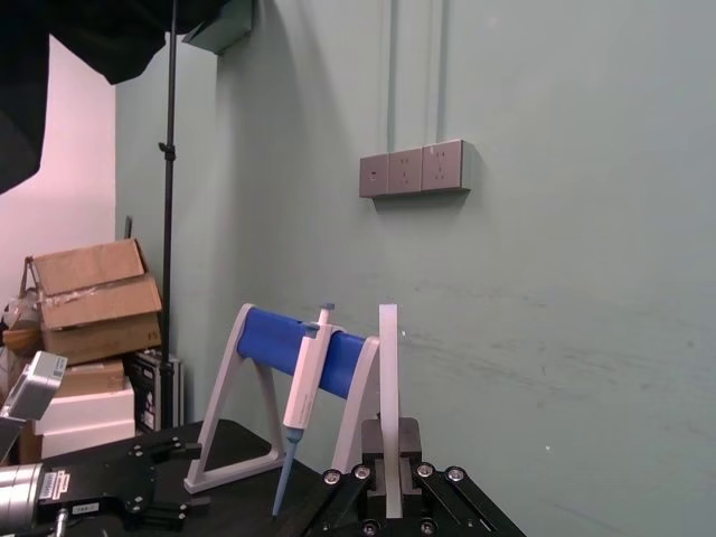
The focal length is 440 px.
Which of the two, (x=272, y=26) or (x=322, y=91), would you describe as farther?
(x=272, y=26)

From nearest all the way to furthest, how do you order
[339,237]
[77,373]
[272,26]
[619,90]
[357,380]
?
1. [357,380]
2. [619,90]
3. [339,237]
4. [272,26]
5. [77,373]

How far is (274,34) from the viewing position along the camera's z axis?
123.1 cm

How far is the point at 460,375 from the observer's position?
0.825 meters

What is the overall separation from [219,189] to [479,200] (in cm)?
97.8

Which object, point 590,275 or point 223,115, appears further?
point 223,115

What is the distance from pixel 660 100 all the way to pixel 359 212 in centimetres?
58.9

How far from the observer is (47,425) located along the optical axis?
1.494 metres

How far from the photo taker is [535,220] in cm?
71.9

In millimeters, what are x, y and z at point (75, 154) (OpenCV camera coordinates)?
(-1468, -617, 2231)

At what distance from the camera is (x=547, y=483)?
0.710 m

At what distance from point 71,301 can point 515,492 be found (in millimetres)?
1604

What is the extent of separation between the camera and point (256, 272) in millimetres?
1318

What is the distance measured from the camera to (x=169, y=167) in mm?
1137

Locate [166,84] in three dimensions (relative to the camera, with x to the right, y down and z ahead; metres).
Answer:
(-0.826, -0.805, 1.838)

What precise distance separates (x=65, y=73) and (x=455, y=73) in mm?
2228

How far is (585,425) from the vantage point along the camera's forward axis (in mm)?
668

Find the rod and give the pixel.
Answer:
(387,359)
